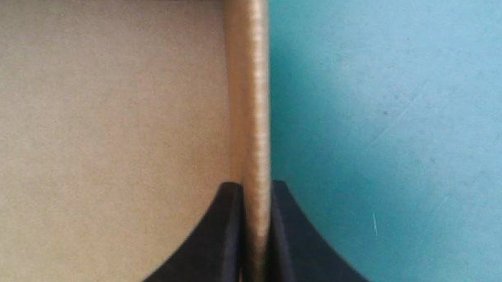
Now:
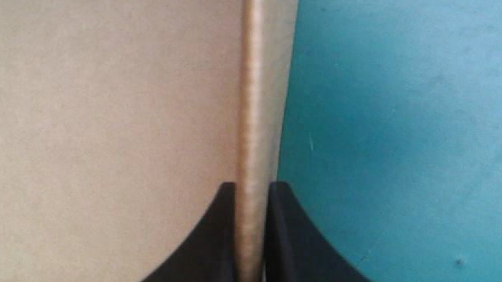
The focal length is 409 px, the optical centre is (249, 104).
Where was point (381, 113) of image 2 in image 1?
[415, 180]
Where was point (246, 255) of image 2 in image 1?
moved
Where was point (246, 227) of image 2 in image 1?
moved
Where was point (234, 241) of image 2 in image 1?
on the gripper
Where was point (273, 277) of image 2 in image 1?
on the gripper
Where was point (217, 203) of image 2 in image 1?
on the gripper
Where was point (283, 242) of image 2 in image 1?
on the gripper
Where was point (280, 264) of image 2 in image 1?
on the gripper
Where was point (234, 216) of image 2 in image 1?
on the gripper
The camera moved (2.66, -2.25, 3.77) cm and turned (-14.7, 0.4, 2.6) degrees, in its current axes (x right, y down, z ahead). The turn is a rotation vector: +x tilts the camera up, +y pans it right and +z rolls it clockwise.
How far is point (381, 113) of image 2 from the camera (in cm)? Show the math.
Match in image 1: (415, 180)
Lens distortion: small
Without the rotation = (415, 180) rotated by (14.7, -0.4, -2.6) degrees = (411, 67)
Shift in y = 67 - 113 = -46 px
Pixels from centre = 67 - 104 = -37 px
Depth = (focal length * move down - pixels from centre * move ahead) / shift = (409 * (-2.25) - (-37) * 3.77) / (-46) = (-920.25 - (-139.49)) / (-46) = -780.76 / (-46) = 17.0 cm
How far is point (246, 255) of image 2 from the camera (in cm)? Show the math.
Match in image 1: it moved, so can't triangulate
Estimated depth ≈ 8.9 cm
